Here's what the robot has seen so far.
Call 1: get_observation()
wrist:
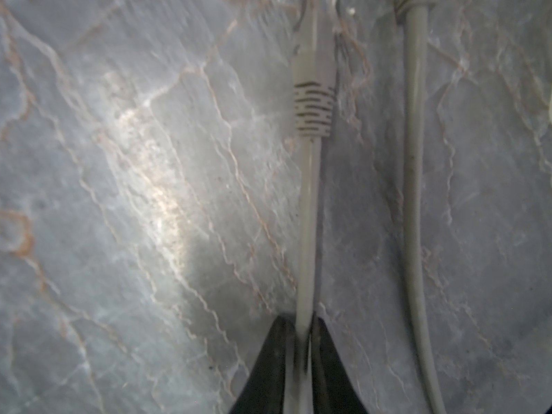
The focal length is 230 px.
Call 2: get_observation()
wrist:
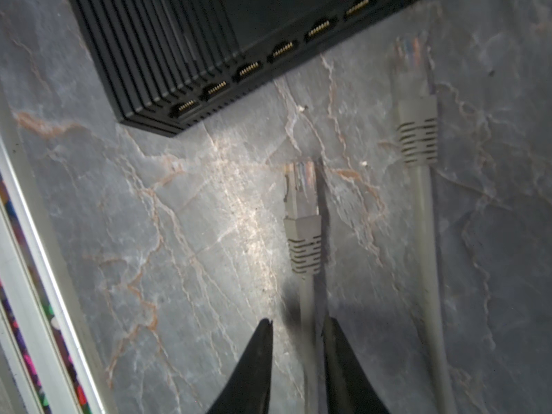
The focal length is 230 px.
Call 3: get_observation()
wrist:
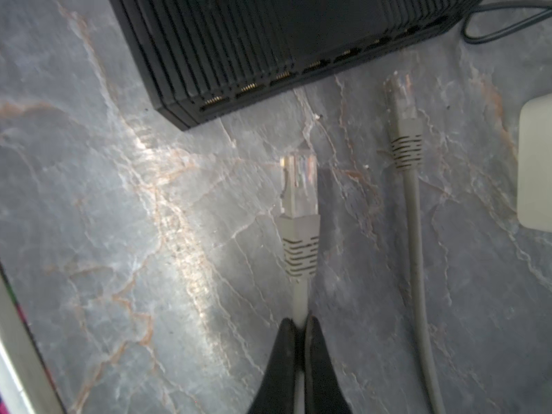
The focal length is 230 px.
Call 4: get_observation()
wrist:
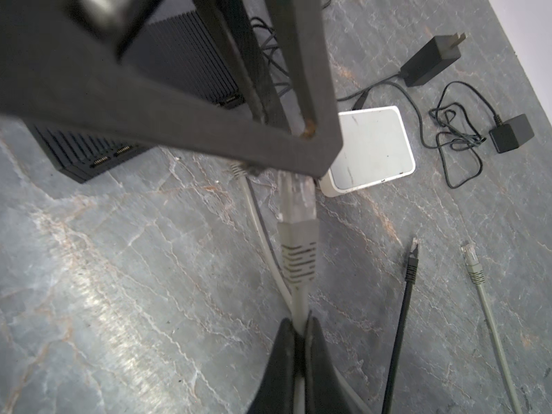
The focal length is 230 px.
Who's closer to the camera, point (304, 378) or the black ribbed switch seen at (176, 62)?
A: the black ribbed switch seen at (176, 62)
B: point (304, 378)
B: point (304, 378)
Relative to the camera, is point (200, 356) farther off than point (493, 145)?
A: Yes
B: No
B: No
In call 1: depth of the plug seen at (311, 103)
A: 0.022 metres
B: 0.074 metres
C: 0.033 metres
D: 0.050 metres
B: 0.074 metres
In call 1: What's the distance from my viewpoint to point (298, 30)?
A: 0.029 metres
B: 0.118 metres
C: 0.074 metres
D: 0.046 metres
C: 0.074 metres
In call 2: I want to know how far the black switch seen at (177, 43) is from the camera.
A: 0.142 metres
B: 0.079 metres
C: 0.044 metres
B: 0.079 metres
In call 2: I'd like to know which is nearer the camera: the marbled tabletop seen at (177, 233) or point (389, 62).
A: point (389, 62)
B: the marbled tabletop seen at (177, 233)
A: point (389, 62)
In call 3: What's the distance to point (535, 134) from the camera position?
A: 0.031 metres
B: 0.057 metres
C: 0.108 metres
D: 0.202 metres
C: 0.108 metres
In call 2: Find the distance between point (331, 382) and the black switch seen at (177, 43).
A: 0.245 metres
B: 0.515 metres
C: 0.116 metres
C: 0.116 metres
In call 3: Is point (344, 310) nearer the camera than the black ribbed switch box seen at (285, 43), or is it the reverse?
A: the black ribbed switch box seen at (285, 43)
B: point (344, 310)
A: the black ribbed switch box seen at (285, 43)
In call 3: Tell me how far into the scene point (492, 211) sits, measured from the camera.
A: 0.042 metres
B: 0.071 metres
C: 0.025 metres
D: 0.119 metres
D: 0.119 metres
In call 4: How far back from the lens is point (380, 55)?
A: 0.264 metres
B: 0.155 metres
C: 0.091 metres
A: 0.264 metres
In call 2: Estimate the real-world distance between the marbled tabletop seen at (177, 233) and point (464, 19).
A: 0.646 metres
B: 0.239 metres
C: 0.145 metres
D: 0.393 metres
C: 0.145 metres
